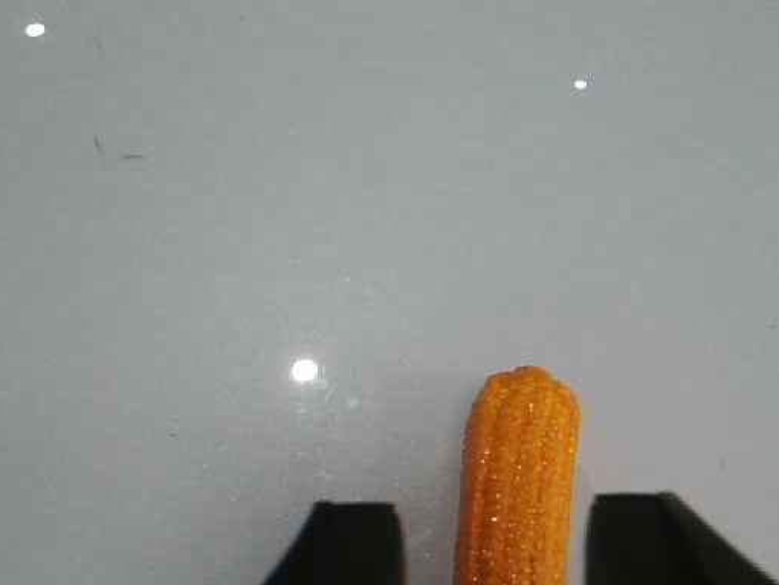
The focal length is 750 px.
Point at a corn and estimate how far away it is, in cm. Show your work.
Pixel: (523, 423)
Edges: (457, 545), (565, 554)
Span in the image = sqrt((565 - 457)^2 + (554 - 545)^2) = 108 px
True span: about 3.9 cm
Depth = focal length * true span / span in the image = 750 * 3.9 / 108 = 27.1 cm
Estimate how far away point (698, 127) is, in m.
0.456
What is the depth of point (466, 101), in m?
0.456
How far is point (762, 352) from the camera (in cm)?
36.8
